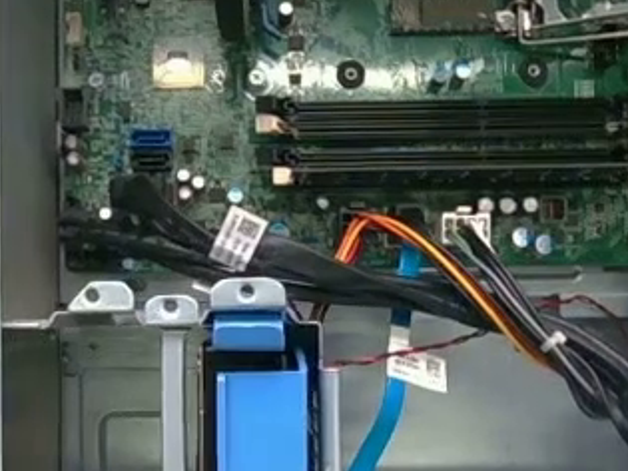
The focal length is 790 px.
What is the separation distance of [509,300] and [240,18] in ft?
0.44

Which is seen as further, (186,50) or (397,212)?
(186,50)

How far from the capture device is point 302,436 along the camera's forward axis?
0.18 m

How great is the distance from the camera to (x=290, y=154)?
1.045ft

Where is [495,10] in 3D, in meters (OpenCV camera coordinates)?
(0.073, -0.091, 0.342)

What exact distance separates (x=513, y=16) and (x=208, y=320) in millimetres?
218

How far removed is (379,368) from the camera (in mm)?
341

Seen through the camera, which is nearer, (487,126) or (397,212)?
(397,212)

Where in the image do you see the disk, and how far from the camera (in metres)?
(258,428), 0.180 metres

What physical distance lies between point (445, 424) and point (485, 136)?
0.12m

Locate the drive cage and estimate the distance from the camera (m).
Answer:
[114, 414], 0.329 m

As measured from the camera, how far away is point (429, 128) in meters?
0.33

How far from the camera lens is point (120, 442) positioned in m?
0.33

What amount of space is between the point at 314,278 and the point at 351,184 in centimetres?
6.6

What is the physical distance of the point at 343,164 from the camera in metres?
0.32

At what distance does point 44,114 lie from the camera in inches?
11.55

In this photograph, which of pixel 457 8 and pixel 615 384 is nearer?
pixel 615 384

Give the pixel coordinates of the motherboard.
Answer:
(395, 18)

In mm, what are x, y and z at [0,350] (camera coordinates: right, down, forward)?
(-71, 26, 171)

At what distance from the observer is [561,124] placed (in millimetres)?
333
